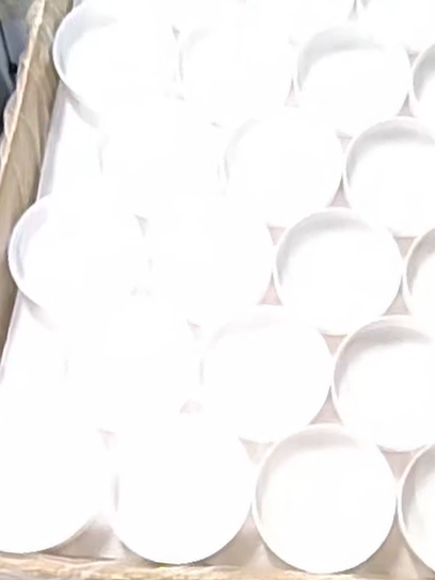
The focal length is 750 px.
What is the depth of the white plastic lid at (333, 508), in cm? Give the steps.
Endpoints: (325, 423), (325, 574)
True size: about 8.3 cm
Size in pixels = 574 - 423 = 151 px
Distance from the camera = focal length * true size / size in pixels = 750 * 8.3 / 151 = 41.2 cm
